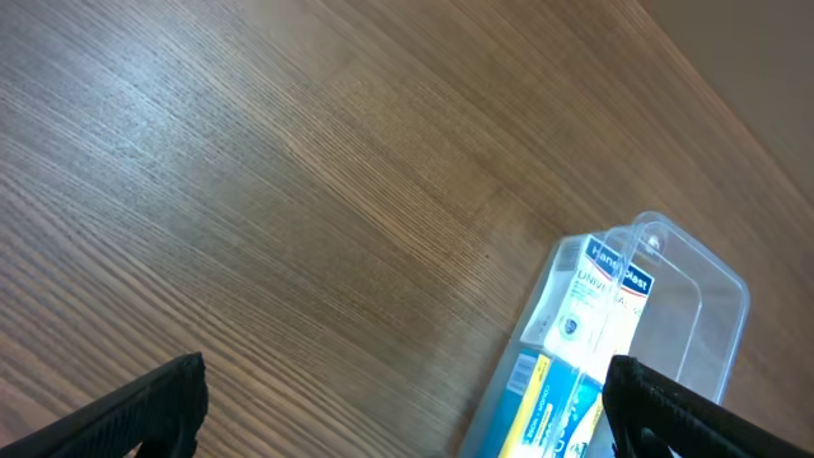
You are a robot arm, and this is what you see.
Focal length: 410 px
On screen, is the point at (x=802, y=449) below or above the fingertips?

below

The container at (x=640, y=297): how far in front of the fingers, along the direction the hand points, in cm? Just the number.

22.3

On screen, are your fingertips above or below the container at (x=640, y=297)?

below

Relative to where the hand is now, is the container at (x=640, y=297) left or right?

right

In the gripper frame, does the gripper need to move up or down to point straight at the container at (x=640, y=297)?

down

